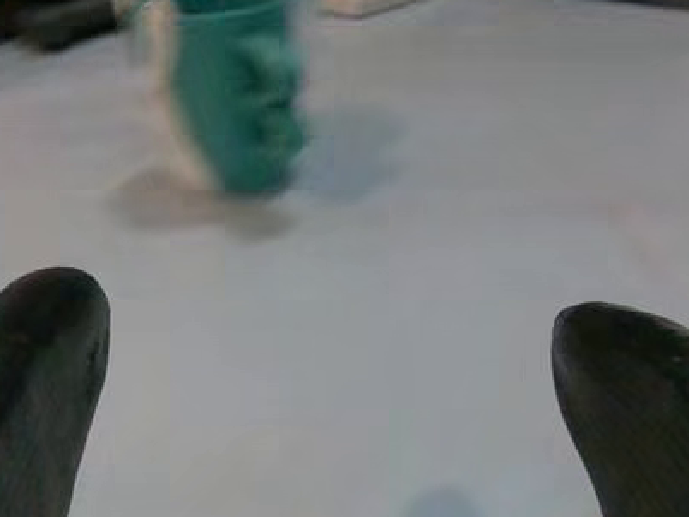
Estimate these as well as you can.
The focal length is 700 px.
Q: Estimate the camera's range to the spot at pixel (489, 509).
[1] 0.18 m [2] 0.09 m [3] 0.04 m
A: 1
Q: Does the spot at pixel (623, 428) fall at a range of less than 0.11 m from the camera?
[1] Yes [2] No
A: 1
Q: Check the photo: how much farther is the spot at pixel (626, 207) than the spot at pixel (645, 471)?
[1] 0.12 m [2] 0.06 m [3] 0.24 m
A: 3
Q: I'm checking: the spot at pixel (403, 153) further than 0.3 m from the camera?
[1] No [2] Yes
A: 2
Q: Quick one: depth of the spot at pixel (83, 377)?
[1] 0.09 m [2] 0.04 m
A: 1
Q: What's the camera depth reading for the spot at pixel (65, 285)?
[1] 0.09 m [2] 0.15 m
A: 1
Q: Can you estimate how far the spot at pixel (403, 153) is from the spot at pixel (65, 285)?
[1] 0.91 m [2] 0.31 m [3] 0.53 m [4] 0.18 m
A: 2
